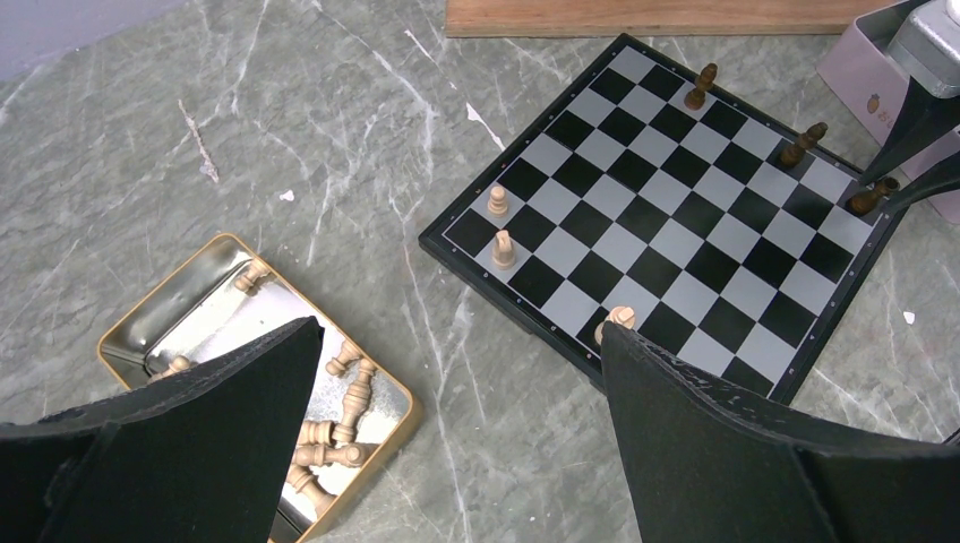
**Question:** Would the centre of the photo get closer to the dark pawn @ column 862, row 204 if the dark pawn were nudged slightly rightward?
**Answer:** no

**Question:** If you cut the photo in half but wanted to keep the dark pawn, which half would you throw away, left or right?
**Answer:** left

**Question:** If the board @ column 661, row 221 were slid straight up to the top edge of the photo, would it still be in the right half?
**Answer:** yes

